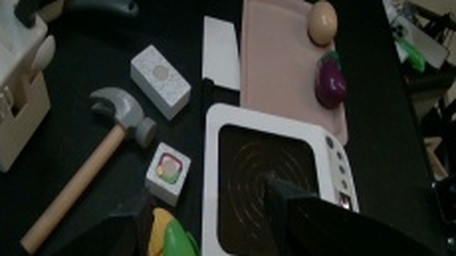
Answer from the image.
Query: If you swept your eyes down from the top edge of the picture, which of the white sushi located at [161, 80] or the stove located at [276, 169] would you come to first?
(a) the stove
(b) the white sushi
Result: b
Query: If the image were flipped left-to-right, on which side of the white sushi located at [161, 80] would the stove located at [276, 169] be, left or right?
(a) left
(b) right
Result: a
Query: If a robot asked for the leftmost of the stove located at [276, 169] and the white sushi located at [161, 80] picked the stove located at [276, 169], did it make a mistake?
(a) yes
(b) no
Result: a
Query: If detections are sorted by top-left-origin y in ascending order, which comes first, the purple fruit located at [332, 82] or the egg located at [322, 22]?
(a) the purple fruit
(b) the egg
Result: b
